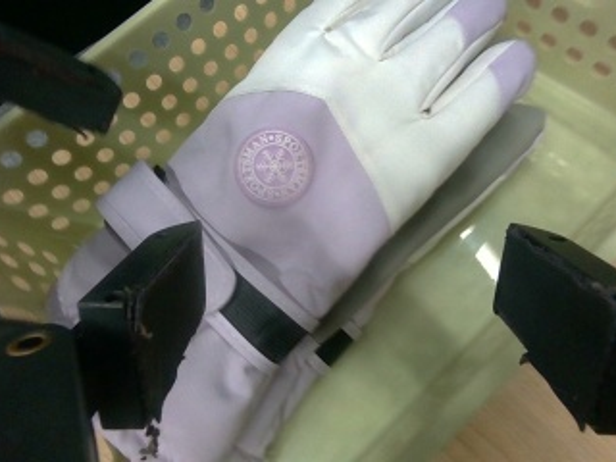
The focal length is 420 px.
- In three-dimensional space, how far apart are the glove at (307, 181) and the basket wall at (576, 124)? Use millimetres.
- Around 155 mm.
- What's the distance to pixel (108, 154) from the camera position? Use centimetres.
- Around 22.5 cm.
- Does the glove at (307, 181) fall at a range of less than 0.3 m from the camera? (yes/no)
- Yes.
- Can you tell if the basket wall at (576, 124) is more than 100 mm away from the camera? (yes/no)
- Yes.
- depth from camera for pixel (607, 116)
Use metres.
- Around 0.215 m.
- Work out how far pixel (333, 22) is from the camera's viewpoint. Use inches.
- Around 7.1 in.
